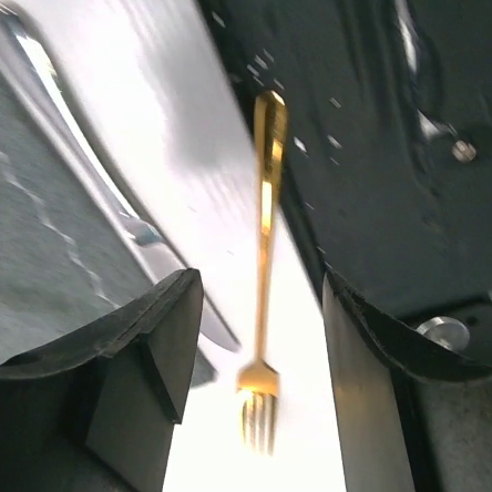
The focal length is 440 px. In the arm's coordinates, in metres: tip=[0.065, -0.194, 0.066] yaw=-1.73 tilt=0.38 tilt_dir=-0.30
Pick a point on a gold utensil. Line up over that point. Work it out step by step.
Gold utensil: pixel (258, 381)
Where the gripper would land: (259, 203)
Error right in the image ≈ -0.002 m
Error up in the image ≈ -0.115 m
Image right, in the arm's axes = (cos(yaw), sin(yaw)) = (cos(-1.73), sin(-1.73)) = (-0.159, -0.987)
Image up, in the arm's axes = (-sin(yaw), cos(yaw)) = (0.987, -0.159)
Move = error right × image right + error up × image up = -0.002 × (-0.159, -0.987) + (-0.115) × (0.987, -0.159) = (-0.113, 0.020) m
Goal = tip + move = (0.065, -0.194) + (-0.113, 0.020) = (-0.048, -0.174) m
Length of the move = √((-0.113)² + 0.020²) = 0.115 m
Lined up to begin with (within 0.02 m)? 0.115 ≥ 0.02, so no
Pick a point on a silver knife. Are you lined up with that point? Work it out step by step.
Silver knife: pixel (27, 60)
Where the gripper would land: (259, 203)
Error right in the image ≈ -0.087 m
Error up in the image ≈ 0.064 m
Image right, in the arm's axes = (cos(yaw), sin(yaw)) = (cos(-1.73), sin(-1.73)) = (-0.159, -0.987)
Image up, in the arm's axes = (-sin(yaw), cos(yaw)) = (0.987, -0.159)
Move = error right × image right + error up × image up = -0.087 × (-0.159, -0.987) + 0.064 × (0.987, -0.159) = (0.077, 0.076) m
Goal = tip + move = (0.065, -0.194) + (0.077, 0.076) = (0.142, -0.118) m
Length of the move = √(0.077² + 0.076²) = 0.108 m
Lined up (within 0.02 m)? 0.108 ≥ 0.02, so no
